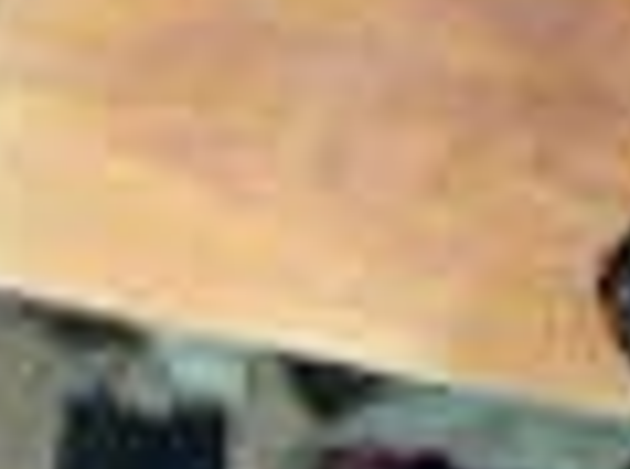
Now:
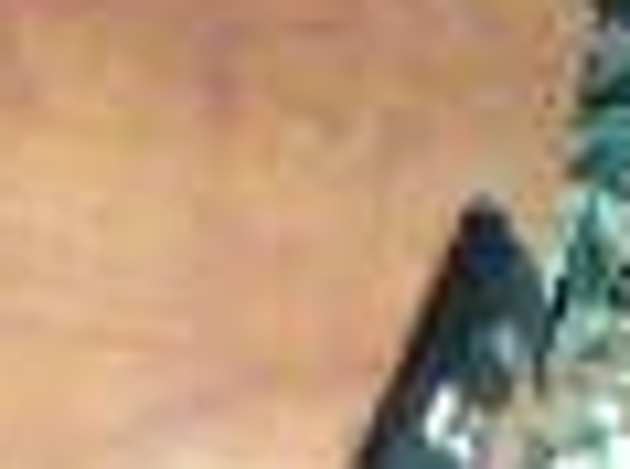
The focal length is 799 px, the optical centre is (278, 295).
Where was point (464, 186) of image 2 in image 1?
out of view
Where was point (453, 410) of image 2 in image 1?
out of view
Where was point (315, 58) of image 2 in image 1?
out of view
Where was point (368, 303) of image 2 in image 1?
out of view
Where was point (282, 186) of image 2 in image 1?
out of view
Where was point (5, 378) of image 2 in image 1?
out of view
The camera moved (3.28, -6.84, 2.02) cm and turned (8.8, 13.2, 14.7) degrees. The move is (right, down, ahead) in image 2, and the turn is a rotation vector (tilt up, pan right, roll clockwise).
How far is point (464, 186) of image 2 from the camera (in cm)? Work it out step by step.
Match in image 1: out of view, so can't triangulate
Depth by eye ≈ 33.2 cm
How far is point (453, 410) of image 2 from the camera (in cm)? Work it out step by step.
Match in image 1: out of view, so can't triangulate
Depth by eye ≈ 32.0 cm
